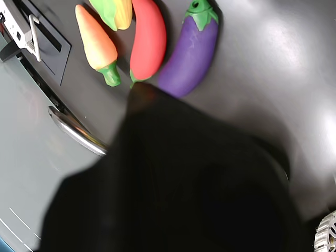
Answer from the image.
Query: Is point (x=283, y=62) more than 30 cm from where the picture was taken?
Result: No.
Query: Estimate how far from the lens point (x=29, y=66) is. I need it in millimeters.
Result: Around 528 mm.
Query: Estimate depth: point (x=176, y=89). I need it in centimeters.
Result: Around 26.2 cm.
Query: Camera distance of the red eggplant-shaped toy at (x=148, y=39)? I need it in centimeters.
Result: Around 24.6 cm.
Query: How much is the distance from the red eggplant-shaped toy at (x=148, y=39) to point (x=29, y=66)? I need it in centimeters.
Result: Around 46.4 cm.
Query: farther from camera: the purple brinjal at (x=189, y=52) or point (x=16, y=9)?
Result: Point (x=16, y=9).
